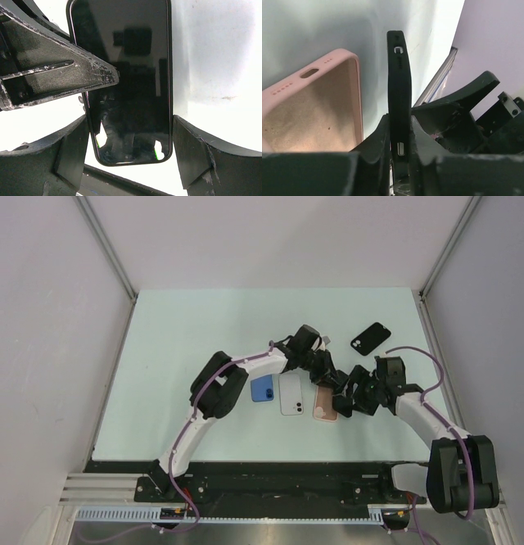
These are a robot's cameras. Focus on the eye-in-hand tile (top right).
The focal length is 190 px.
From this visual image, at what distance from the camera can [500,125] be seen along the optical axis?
189mm

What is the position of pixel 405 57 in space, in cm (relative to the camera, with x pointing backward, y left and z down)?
(-12.1, -0.8, -2.7)

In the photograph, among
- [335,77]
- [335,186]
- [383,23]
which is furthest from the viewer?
[383,23]

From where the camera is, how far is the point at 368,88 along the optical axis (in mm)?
191

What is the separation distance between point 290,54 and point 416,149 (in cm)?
8.0

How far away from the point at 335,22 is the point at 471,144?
172 mm

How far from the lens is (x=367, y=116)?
0.22m

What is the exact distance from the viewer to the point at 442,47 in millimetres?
393

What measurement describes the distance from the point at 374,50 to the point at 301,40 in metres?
0.08

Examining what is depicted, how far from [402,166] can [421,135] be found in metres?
0.05

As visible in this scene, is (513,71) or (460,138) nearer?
(460,138)

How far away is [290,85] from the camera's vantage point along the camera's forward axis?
0.320 feet

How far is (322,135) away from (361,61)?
0.222ft

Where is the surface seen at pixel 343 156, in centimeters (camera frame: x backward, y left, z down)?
(-3.7, 1.0, 1.2)

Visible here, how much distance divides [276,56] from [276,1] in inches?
0.97

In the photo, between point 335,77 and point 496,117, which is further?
point 496,117

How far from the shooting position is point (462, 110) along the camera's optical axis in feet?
0.68

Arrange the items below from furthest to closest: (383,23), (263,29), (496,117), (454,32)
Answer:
1. (454,32)
2. (496,117)
3. (383,23)
4. (263,29)

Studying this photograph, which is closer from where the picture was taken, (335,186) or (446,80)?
(335,186)

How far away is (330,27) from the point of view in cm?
11.4

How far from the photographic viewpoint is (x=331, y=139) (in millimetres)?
166

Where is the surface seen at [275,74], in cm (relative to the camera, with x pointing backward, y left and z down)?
(-9.7, 5.9, -1.2)

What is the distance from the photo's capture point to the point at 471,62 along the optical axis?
1.909ft
